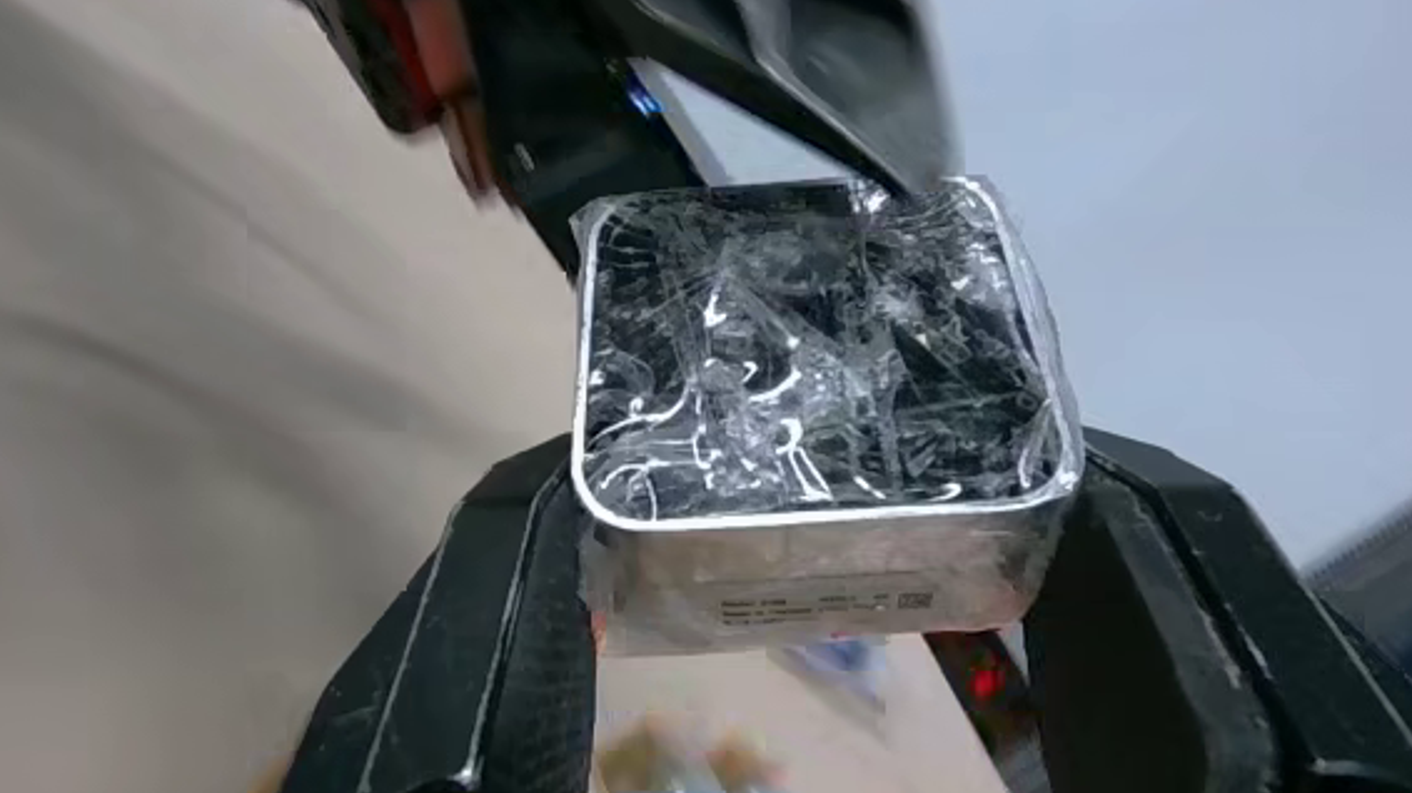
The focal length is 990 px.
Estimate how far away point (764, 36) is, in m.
0.088
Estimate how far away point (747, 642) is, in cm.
9.6
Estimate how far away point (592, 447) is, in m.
0.087
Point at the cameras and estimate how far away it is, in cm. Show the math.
Location: (804, 405)
Edges: (574, 431), (1071, 389)
Span in pixels = sqrt((1071 - 574)**2 + (431 - 389)**2) = 499 px
Actual span ~ 4.4 cm
Depth = focal length * actual span / span in pixels = 990 * 4.4 / 499 = 8.7 cm
